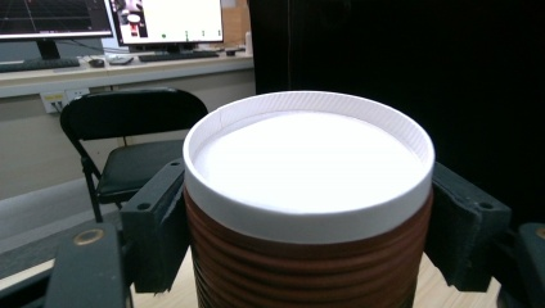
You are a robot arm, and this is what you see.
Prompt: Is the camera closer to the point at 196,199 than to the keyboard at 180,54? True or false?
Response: true

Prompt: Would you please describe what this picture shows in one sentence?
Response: A dark two-fingered gripper holds a brown, ridged, cup-like object with a white rim, with a black folding chair and a desk with monitors in the background.

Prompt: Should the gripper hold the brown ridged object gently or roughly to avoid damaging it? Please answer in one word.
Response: Gently

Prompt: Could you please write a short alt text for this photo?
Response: A robot gripper holds a ribbed brown cup with a white rim in an office.

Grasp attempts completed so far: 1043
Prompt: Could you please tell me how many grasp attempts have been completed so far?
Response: So far, 1043 grasp attempts have been completed.

